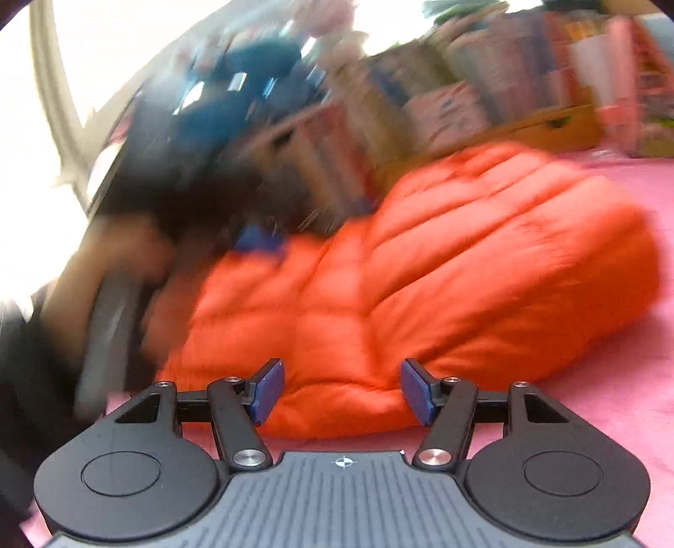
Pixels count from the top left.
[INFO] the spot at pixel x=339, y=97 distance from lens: 50.1 centimetres.
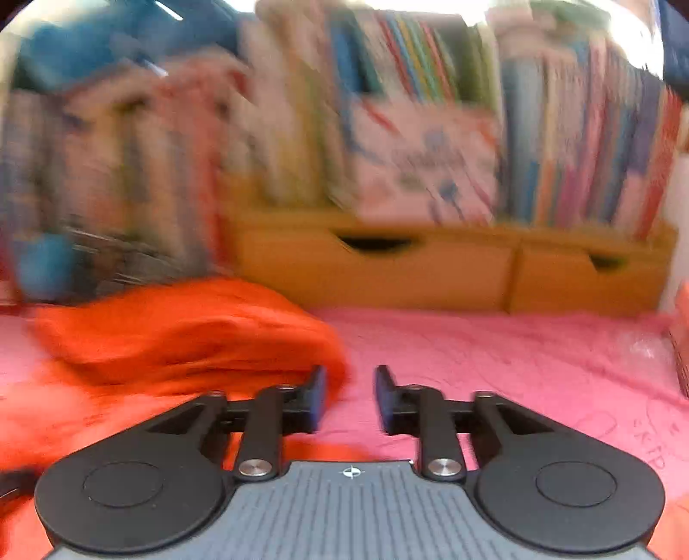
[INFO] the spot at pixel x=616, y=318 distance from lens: 25.0 centimetres.
